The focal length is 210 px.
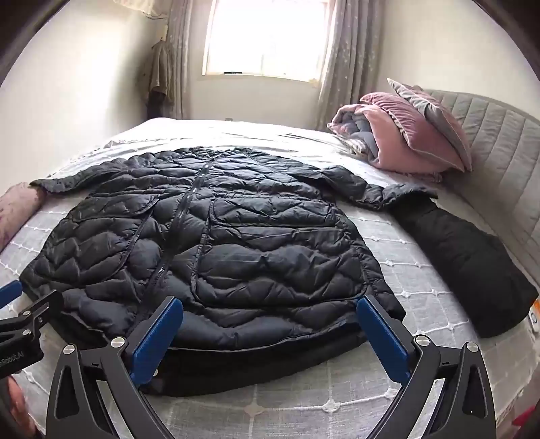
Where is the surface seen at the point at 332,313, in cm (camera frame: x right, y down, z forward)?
(6.5, 8.4, 21.8)

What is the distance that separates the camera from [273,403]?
0.151 m

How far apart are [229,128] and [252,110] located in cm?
148.2

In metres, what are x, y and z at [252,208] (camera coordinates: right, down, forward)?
(-0.034, -0.048, 0.348)

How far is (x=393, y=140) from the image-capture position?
80.4 cm

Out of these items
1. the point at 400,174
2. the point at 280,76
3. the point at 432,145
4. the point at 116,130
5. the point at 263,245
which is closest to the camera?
the point at 263,245

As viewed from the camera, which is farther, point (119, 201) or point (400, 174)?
point (400, 174)

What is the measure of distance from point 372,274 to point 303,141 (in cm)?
98.6

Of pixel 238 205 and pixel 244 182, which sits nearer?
pixel 238 205

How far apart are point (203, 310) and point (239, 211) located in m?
0.182

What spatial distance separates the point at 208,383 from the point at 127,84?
2632 millimetres

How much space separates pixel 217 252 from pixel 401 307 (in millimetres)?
259

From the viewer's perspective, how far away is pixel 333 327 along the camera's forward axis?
20.7 centimetres

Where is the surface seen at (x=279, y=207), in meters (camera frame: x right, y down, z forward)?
(0.010, -0.053, 0.366)

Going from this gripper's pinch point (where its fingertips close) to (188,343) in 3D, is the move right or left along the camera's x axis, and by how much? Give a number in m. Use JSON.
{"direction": "left", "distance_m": 0.083}

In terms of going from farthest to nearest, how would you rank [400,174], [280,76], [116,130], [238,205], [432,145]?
[280,76] > [116,130] > [400,174] > [432,145] > [238,205]

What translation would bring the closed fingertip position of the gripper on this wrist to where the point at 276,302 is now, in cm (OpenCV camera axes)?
(0.2, 3.3, 9.0)

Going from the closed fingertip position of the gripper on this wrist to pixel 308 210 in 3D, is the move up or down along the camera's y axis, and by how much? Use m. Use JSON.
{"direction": "up", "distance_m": 0.086}

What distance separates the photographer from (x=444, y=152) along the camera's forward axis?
27.94 inches

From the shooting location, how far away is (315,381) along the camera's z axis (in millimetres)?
171

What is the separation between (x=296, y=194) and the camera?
1.490 feet

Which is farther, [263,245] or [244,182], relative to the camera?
[244,182]

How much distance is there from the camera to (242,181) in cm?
45.2

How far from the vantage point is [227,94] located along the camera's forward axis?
2.142 meters

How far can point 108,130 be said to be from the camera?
4.540 feet

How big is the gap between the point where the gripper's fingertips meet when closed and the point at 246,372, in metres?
0.103

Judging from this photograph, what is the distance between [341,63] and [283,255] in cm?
259.7
